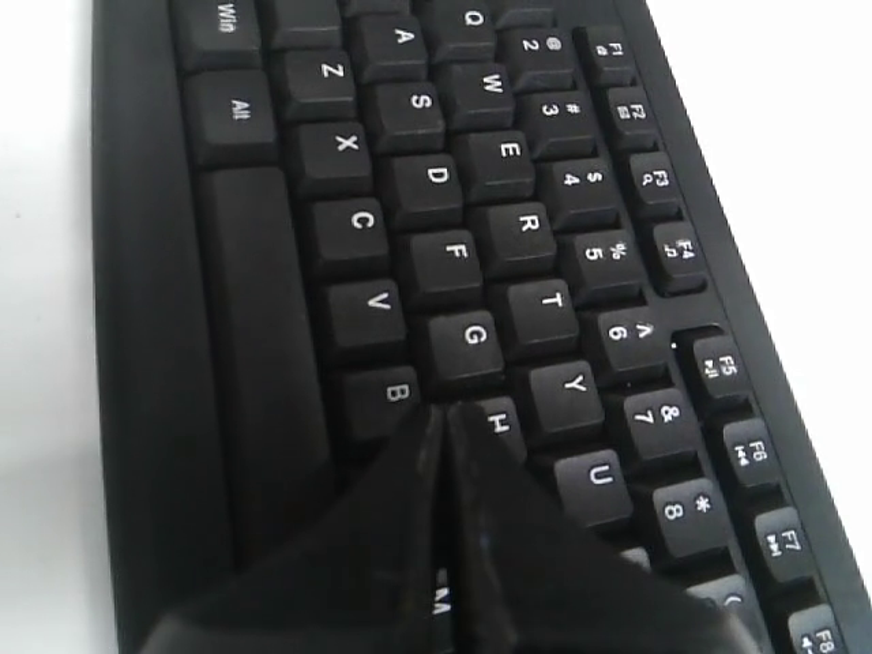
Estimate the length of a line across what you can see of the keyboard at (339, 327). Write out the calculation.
Real span ≈ 14.3 cm
Endpoints: (98, 327), (765, 327)
Span in pixels = 765 - 98 = 667 px
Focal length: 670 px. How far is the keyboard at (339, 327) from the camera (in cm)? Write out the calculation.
Depth = focal length × real span / span in pixels = 670 × 14.3 / 667 = 14.4 cm
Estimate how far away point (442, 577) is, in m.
0.11
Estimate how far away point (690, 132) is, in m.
0.17
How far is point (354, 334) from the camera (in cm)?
13.2
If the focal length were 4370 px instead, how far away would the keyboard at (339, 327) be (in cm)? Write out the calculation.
Depth = focal length × real span / span in pixels = 4370 × 14.3 / 667 = 93.7 cm
